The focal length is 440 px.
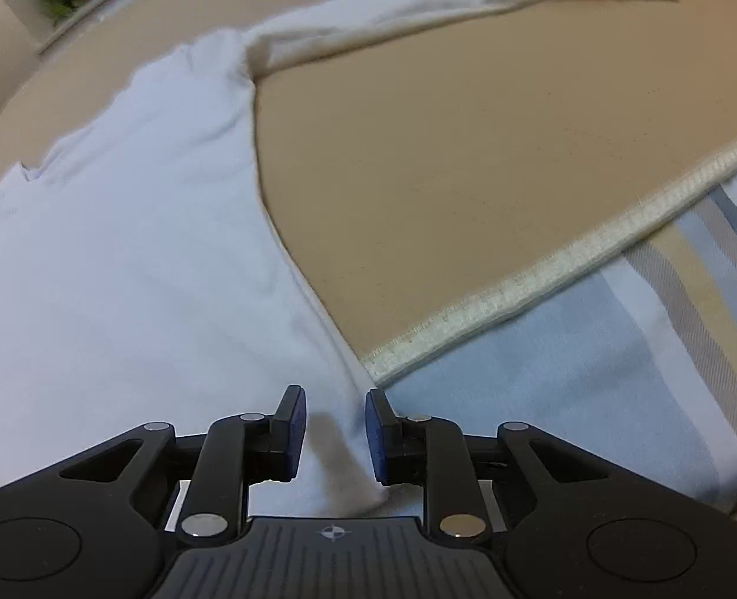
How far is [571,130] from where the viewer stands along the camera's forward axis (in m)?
0.208

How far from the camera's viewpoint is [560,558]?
50mm

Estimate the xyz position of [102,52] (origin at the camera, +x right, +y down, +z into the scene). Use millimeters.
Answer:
(-619, -587, 779)

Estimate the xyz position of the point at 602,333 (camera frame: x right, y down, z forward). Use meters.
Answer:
(0.091, 0.013, 0.154)

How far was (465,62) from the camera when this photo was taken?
25.9cm

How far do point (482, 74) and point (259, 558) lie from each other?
0.281m

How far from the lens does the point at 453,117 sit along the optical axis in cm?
23.5

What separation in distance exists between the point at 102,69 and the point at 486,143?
85.3 cm

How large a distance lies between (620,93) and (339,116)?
0.178 meters

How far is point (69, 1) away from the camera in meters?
1.435

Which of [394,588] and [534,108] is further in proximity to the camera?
[534,108]

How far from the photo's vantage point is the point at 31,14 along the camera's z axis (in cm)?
128.1

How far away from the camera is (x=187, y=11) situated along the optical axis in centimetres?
68.6

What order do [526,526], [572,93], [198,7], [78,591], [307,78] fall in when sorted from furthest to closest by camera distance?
[198,7] > [307,78] > [572,93] > [526,526] > [78,591]

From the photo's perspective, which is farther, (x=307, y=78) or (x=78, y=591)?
(x=307, y=78)

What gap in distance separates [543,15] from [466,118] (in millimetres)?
150

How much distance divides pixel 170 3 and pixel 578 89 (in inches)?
39.71

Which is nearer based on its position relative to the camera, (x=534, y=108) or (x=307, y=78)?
(x=534, y=108)

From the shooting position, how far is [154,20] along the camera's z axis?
748mm

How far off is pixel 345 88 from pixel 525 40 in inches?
5.33

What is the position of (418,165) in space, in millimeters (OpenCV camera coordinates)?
(27, -70, 223)

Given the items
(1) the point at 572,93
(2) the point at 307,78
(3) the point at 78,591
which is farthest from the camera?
(2) the point at 307,78

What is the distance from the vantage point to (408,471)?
0.308 feet
